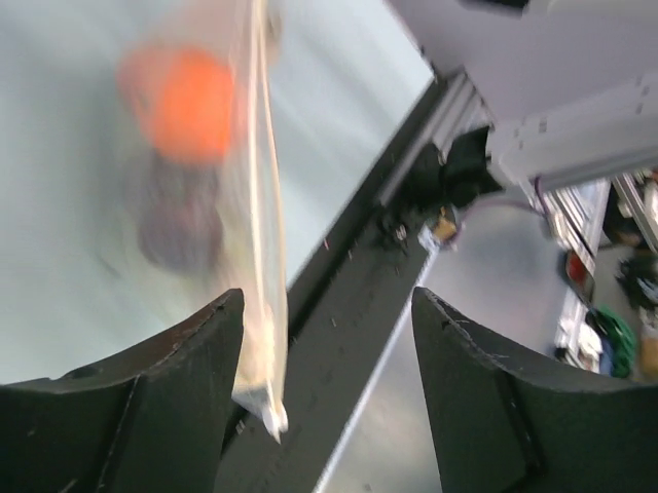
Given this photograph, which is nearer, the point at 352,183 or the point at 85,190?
the point at 85,190

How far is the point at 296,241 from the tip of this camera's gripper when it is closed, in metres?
0.335

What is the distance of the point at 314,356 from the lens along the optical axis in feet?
1.529

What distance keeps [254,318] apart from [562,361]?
76.0cm

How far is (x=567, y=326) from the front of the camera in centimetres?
84.3

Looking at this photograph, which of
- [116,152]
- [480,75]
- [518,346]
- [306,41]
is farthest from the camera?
[480,75]

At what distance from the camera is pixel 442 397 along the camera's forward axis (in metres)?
0.110

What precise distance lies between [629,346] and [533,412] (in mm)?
2360

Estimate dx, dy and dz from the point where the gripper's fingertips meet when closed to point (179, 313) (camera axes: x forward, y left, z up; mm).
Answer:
(230, 143, -43)

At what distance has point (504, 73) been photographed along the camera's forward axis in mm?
735

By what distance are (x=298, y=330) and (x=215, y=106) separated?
0.275m

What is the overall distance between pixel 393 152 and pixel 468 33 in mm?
293

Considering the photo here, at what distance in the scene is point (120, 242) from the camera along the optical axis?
0.366 m

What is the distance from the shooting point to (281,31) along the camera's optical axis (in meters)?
0.518

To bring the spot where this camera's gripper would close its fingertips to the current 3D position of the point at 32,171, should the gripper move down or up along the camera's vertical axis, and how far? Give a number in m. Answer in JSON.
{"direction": "up", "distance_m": 0.084}

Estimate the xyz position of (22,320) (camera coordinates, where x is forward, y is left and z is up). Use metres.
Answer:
(0.314, 0.246, -0.056)

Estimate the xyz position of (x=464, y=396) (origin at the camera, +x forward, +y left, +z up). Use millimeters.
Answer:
(93, -31, -34)

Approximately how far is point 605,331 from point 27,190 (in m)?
2.270

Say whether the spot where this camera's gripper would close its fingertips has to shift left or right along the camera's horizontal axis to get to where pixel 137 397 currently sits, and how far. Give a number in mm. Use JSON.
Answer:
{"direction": "left", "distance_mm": 31}

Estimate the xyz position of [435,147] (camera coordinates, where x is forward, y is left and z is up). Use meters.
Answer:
(0.656, -0.168, 0.168)

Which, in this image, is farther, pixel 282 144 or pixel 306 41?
pixel 306 41

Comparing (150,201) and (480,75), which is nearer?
(150,201)

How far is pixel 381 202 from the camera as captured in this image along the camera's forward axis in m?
0.571

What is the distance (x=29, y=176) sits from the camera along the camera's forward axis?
33.2 centimetres

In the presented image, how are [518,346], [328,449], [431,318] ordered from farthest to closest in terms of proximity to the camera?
[328,449], [431,318], [518,346]

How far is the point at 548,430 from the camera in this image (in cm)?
5.7

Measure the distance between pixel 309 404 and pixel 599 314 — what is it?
199.4cm
